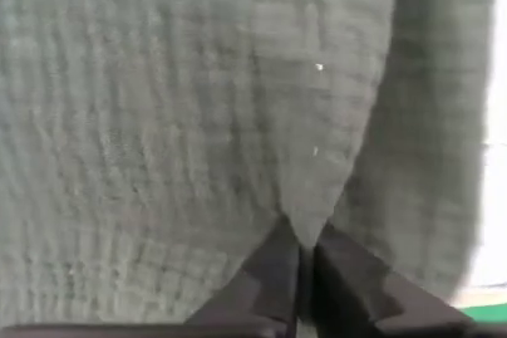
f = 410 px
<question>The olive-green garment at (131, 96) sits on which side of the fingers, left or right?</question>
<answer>left</answer>
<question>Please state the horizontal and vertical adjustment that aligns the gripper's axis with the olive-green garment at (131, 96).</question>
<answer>left by 4.3 cm and up by 3.8 cm</answer>
